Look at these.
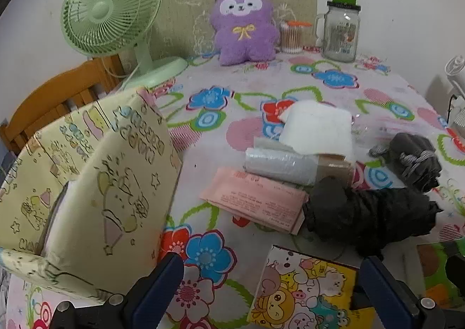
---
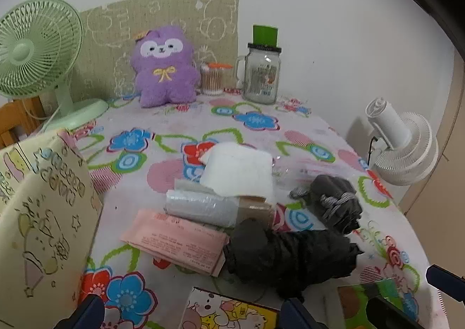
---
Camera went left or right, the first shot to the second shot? right
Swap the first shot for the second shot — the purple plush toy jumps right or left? left
